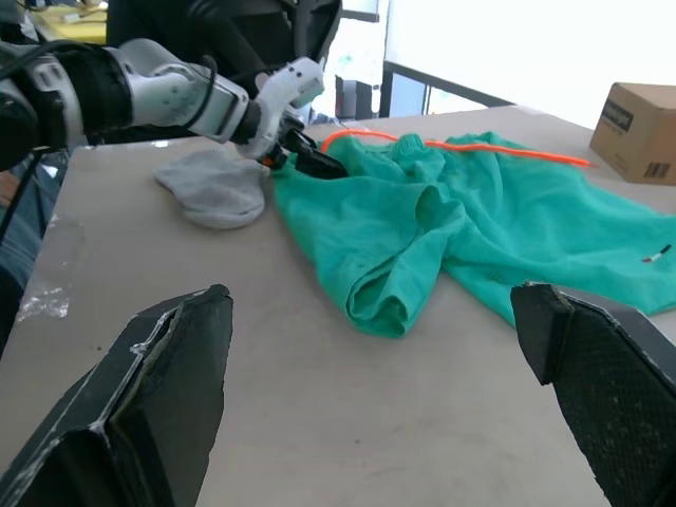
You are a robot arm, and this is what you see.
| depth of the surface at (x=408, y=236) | 0.351 m |
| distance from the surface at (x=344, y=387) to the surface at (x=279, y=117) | 0.284 m |
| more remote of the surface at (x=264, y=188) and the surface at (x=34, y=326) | the surface at (x=264, y=188) |
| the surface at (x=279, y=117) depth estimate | 0.416 m |
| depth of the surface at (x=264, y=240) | 0.376 m |
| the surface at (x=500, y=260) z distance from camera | 0.328 m |
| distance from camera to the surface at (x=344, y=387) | 0.240 m |
